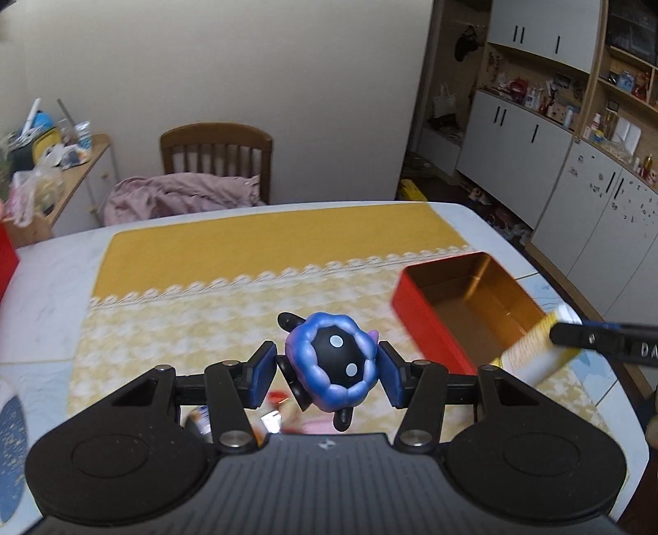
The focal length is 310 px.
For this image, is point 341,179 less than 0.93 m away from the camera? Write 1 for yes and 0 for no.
0
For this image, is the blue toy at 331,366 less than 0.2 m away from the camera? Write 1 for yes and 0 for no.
1
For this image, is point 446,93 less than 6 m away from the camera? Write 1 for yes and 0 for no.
1
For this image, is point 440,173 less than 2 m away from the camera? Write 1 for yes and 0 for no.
0
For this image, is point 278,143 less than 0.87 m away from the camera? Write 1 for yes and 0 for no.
0
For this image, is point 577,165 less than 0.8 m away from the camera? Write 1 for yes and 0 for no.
0
